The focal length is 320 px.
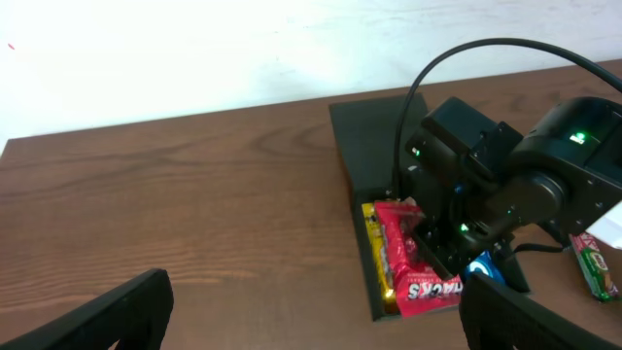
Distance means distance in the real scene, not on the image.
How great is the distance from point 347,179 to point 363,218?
0.434ft

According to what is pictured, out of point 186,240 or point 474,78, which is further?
point 474,78

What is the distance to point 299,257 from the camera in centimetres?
51.5

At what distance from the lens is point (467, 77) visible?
0.695m

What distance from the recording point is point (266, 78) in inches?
25.27

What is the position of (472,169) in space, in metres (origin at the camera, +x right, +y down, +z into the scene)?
(0.136, -0.005, 0.268)

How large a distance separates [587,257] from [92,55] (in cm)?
89.2

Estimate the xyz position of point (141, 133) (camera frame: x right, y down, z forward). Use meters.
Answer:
(-0.359, -0.086, 0.655)

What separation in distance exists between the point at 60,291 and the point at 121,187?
7.59 inches

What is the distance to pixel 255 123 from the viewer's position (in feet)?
2.147

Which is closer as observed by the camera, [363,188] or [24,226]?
[363,188]

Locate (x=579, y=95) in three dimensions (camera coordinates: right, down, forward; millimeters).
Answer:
(559, -166, 656)

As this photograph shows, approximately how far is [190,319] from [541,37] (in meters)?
0.840

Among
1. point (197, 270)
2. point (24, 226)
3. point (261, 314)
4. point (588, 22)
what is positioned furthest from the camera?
point (588, 22)

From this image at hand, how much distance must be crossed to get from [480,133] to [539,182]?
75 millimetres

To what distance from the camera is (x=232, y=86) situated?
0.647m

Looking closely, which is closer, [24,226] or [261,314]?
[261,314]

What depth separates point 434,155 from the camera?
28.9cm

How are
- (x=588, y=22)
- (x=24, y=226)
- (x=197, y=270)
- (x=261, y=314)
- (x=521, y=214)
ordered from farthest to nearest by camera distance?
(x=588, y=22) → (x=24, y=226) → (x=197, y=270) → (x=261, y=314) → (x=521, y=214)

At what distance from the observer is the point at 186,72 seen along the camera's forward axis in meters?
0.608

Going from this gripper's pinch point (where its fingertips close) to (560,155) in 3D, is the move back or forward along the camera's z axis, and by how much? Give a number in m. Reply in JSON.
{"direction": "forward", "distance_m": 0.105}

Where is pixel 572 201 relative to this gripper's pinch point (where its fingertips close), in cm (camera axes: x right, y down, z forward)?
(17.1, -1.6, 11.0)

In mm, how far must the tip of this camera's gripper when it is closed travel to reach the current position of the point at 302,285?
422

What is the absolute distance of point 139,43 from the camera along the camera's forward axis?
0.553m

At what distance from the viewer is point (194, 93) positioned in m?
0.648

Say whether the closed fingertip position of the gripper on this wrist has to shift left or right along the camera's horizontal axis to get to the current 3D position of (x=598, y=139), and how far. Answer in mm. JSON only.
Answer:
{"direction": "right", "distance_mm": 183}

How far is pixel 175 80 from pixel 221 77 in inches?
3.49
